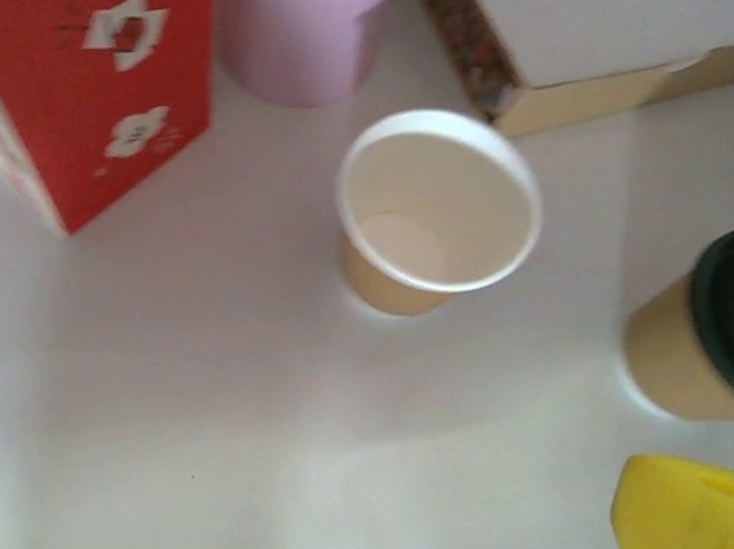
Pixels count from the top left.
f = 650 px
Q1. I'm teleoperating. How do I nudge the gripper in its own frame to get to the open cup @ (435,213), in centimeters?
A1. 8.1 cm to the right, 6.0 cm down and 25.6 cm forward.

